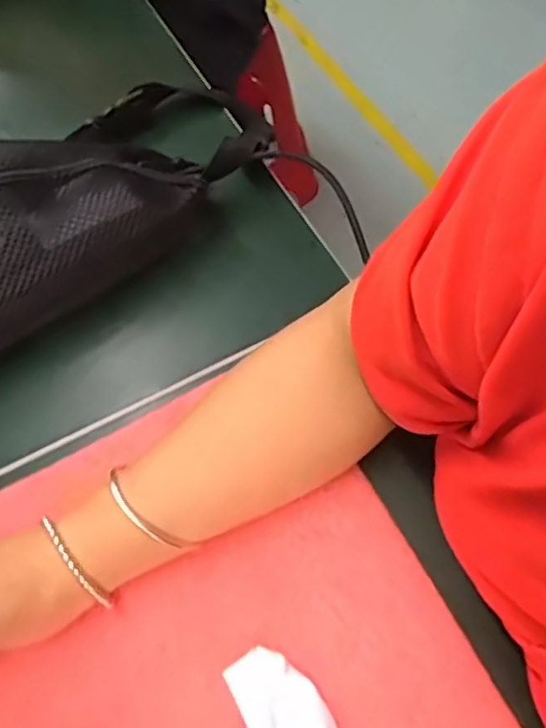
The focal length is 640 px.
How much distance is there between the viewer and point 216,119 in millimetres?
557

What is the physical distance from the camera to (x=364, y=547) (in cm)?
36.9

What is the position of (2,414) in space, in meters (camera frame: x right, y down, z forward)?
(-0.173, 0.032, 0.449)

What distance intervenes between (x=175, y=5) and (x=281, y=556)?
2.500ft

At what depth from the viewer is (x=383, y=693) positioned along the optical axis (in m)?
0.329

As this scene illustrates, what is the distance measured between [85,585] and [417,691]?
17.7cm

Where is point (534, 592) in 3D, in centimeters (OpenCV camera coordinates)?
(10.2, 8.8, 23.7)

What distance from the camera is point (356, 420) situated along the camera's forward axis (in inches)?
14.43

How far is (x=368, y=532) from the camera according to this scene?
37.2cm

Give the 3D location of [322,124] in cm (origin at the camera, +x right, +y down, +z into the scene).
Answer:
(12.7, -56.7, 148.2)

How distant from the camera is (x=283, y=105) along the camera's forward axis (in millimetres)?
1290

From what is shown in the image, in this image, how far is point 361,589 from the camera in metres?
0.358

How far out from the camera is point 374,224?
5.207ft

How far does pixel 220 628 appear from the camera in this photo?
35.6 cm

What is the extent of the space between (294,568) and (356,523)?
0.044 meters

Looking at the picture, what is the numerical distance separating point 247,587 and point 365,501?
0.082 m
